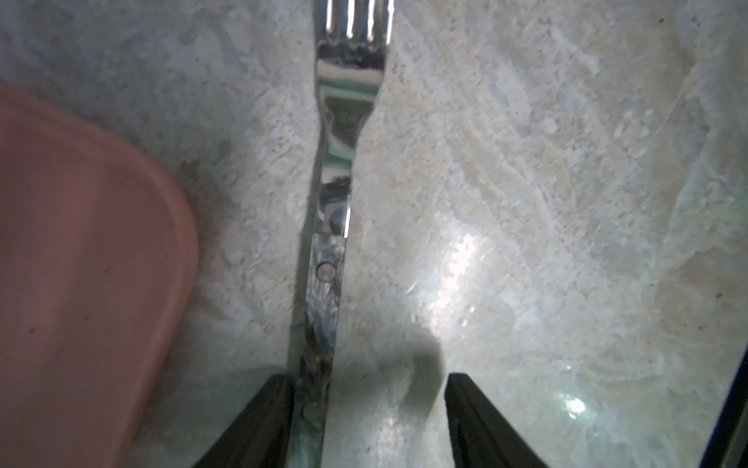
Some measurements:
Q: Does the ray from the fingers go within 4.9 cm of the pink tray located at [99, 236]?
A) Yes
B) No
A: B)
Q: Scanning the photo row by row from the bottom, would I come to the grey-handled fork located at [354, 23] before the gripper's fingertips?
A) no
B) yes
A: A)
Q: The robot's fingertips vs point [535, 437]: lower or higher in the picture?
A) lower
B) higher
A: B)
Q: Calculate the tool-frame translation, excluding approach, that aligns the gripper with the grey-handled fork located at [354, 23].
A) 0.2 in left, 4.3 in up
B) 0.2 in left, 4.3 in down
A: A)
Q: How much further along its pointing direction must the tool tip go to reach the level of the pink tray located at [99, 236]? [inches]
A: 0.6 in
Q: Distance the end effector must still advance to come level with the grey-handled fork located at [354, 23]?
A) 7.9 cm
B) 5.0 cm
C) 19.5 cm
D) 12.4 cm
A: B)
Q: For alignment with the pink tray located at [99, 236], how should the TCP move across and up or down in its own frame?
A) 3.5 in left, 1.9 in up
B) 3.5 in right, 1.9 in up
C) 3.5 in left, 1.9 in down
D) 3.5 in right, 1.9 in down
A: A)
